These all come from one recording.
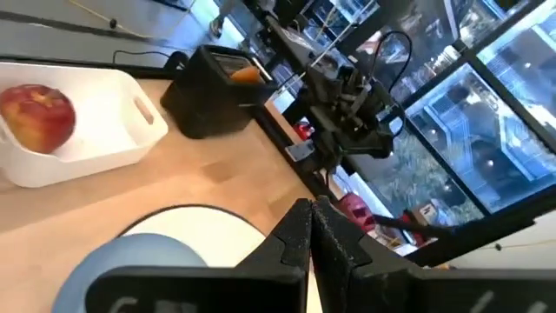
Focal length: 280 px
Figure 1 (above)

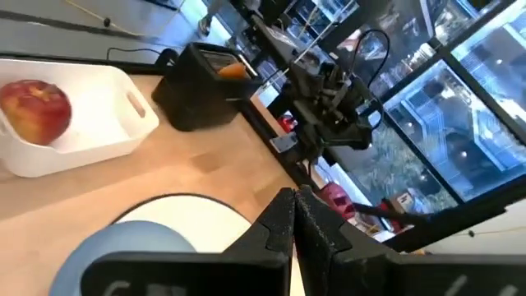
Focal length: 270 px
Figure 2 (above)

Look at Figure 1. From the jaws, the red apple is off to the left as seen in the photo.
